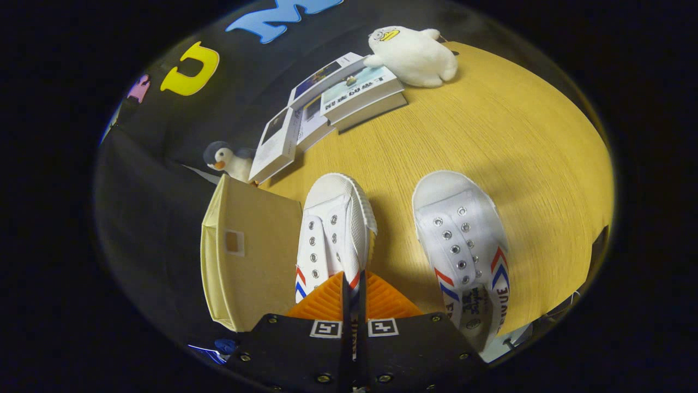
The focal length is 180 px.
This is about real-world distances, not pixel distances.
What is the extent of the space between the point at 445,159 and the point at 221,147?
1.898 ft

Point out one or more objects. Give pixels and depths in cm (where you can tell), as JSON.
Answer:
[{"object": "table", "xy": [535, 180]}, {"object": "white plush duck", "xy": [414, 54]}, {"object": "storage box", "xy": [251, 254], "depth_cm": 20.5}, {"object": "small plush penguin", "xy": [226, 161], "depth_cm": 43.9}]

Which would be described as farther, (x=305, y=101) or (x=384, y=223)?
(x=305, y=101)

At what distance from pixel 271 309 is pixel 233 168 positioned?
1.644ft

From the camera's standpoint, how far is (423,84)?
258mm

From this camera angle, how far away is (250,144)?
800 mm

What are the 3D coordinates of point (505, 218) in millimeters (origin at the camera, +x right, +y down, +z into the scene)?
(180, 21, 156)

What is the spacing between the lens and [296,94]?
1.274 ft

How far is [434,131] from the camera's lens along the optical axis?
23.9 centimetres

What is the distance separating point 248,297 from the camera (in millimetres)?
161

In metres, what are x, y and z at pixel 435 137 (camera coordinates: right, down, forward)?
(0.124, -0.115, 0.237)

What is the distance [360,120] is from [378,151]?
99 mm

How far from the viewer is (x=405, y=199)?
0.244 m

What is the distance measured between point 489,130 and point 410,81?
196 millimetres

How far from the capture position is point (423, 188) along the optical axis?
18.5 centimetres

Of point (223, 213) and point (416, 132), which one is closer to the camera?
point (223, 213)

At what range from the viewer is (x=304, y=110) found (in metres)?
0.478

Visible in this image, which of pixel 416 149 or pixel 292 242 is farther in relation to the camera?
pixel 292 242
